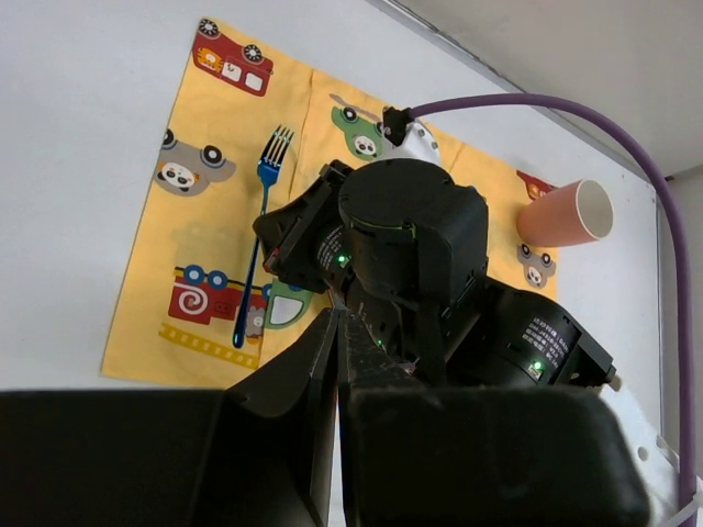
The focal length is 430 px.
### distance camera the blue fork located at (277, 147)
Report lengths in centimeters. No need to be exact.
44 cm

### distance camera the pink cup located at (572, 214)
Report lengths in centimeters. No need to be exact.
54 cm

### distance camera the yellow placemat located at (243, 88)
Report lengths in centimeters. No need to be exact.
44 cm

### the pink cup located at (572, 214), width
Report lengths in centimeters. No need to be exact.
8 cm

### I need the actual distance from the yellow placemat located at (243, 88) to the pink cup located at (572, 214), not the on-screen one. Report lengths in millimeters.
419 mm

